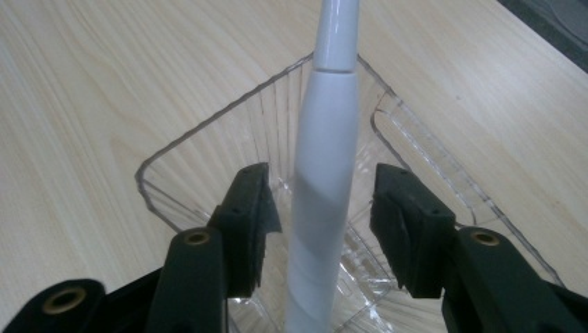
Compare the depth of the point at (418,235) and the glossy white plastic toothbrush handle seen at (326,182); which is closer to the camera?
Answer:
the point at (418,235)
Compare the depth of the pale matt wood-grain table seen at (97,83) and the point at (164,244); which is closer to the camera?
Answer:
the point at (164,244)
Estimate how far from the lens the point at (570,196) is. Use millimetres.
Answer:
approximately 223 mm
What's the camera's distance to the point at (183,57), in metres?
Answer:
approximately 0.246 m
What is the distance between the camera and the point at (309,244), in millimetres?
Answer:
approximately 114 mm
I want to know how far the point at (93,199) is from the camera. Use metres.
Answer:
approximately 0.204 m
